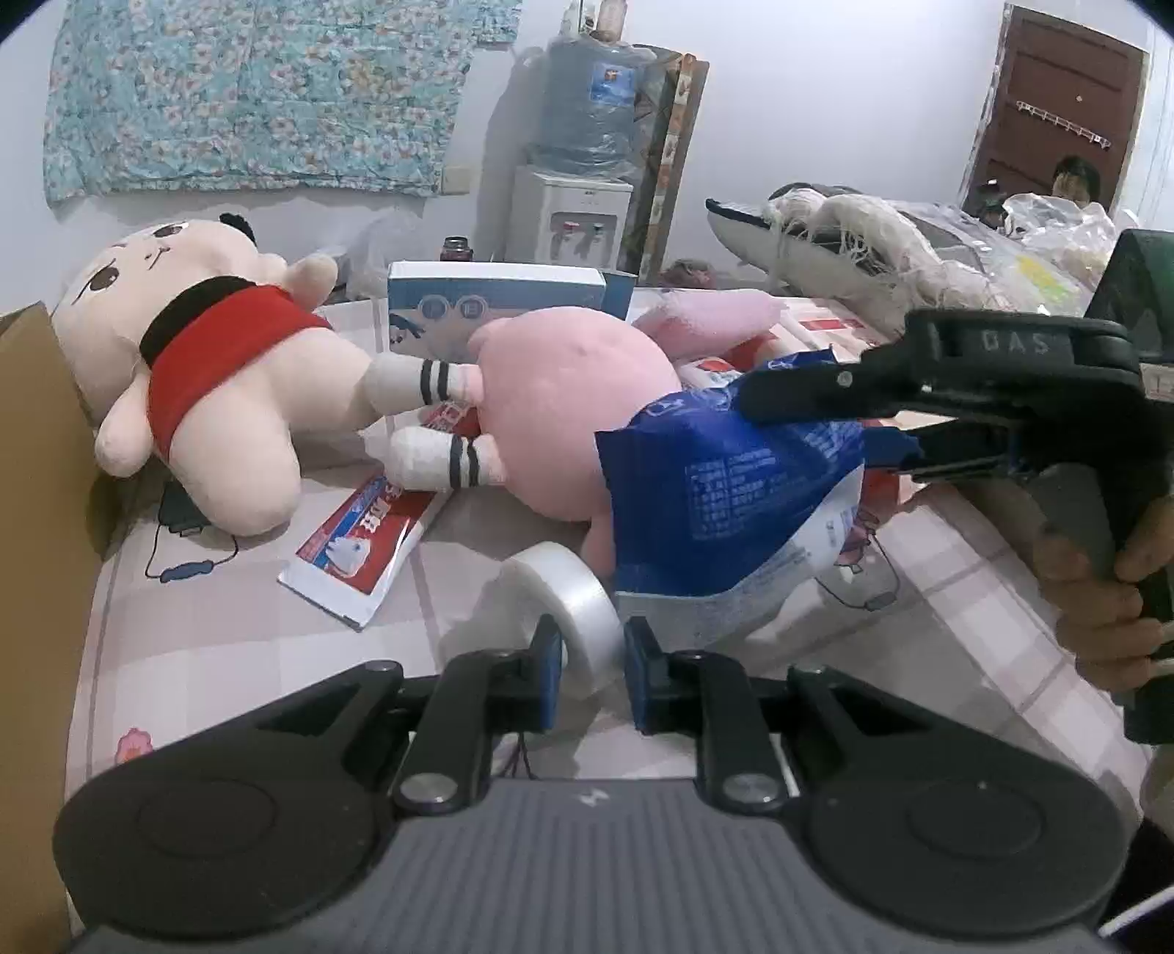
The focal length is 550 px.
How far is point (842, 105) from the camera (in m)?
1.377
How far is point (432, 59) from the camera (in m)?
1.069
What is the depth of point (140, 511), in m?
0.201
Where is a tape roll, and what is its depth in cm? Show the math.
Position in the image: (544, 577)
Opposite edges: (529, 548), (599, 689)
Apparent size = √((599 - 529)² + (689 - 548)²) = 157 px
Real size ≈ 4.0 cm
Depth = focal length × real size / apparent size = 550 × 4.0 / 157 = 14.0 cm
